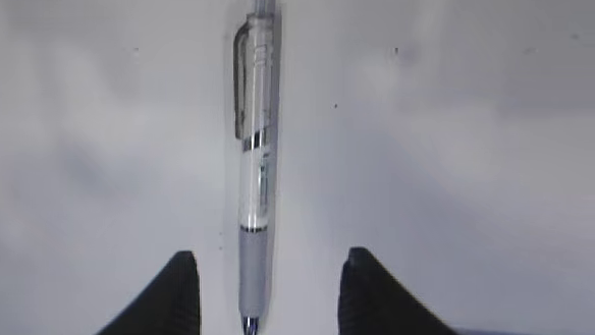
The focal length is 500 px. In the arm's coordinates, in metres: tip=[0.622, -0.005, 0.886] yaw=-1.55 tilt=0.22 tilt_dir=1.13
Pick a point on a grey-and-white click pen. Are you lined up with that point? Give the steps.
Grey-and-white click pen: at (256, 163)
Where the gripper would land: (305, 151)
Error right in the image ≈ -0.019 m
Error up in the image ≈ -0.005 m
Image right, in the arm's axes = (cos(yaw), sin(yaw)) = (cos(-1.55), sin(-1.55)) = (0.021, -1.000)
Image up, in the arm's axes = (-sin(yaw), cos(yaw)) = (1.000, 0.021)
Move = error right × image right + error up × image up = -0.019 × (0.021, -1.000) + (-0.005) × (1.000, 0.021) = (-0.005, 0.019) m
Goal = tip + move = (0.622, -0.005) + (-0.005, 0.019) = (0.617, 0.014) m
Length of the move = √((-0.005)² + 0.019²) = 0.01965 m
Lined up (within 0.02 m)? 0.01965 < 0.02, so yes
